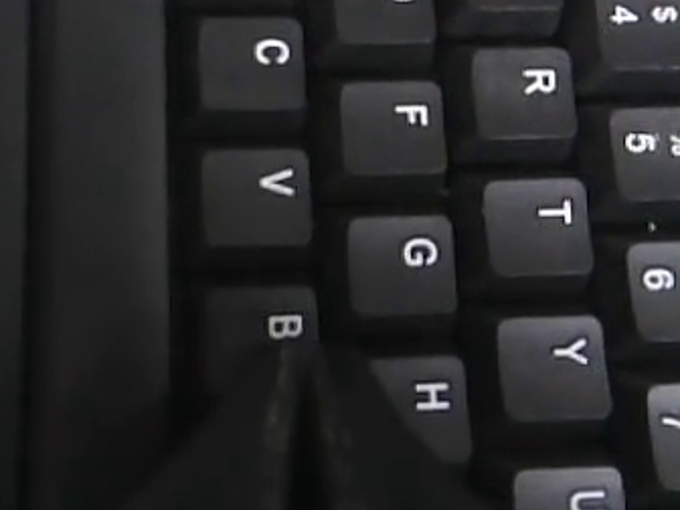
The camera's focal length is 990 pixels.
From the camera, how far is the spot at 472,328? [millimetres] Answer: 133 millimetres
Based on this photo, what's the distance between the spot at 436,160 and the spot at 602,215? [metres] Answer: 0.025 metres
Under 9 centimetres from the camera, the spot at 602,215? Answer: nope
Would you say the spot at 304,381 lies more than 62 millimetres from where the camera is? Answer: yep
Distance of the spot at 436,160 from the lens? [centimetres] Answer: 13.5 centimetres
